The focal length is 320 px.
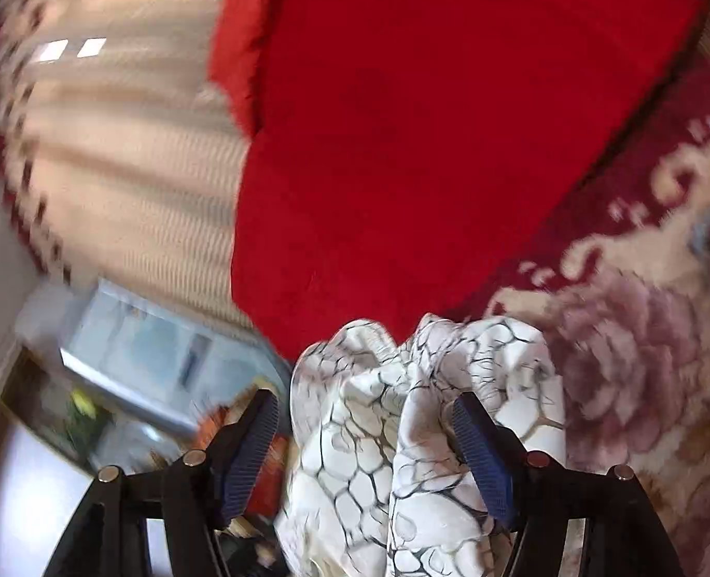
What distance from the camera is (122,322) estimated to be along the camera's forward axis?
133.8 cm

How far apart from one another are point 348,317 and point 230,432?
50.9cm

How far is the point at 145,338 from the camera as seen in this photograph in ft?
4.430

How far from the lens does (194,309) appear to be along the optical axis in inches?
58.61

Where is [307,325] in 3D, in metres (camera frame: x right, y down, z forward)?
(-0.110, 0.086, 0.733)

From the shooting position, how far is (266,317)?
35.88 inches

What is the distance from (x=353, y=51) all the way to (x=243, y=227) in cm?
55.4

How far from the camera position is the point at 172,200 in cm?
102.7

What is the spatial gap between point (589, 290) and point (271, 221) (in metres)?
0.630

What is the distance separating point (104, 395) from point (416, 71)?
6.466ft

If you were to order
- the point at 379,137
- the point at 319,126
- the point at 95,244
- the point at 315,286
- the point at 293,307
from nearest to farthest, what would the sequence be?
the point at 379,137, the point at 319,126, the point at 315,286, the point at 293,307, the point at 95,244

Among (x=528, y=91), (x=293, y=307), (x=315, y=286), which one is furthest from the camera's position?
(x=293, y=307)

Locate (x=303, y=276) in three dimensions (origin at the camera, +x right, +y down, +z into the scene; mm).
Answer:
(-109, -25, 666)

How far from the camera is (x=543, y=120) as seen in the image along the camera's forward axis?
0.757ft

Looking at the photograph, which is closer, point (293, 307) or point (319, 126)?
point (319, 126)

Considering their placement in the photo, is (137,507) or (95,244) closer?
(137,507)

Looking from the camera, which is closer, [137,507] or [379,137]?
[137,507]

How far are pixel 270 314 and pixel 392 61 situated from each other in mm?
721

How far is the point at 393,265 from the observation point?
0.459 metres

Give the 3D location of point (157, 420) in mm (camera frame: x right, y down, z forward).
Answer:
(-972, 627, 1240)

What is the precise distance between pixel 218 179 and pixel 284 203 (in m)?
0.507

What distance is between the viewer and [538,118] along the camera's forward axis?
9.24 inches

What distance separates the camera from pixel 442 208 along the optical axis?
36.4 cm
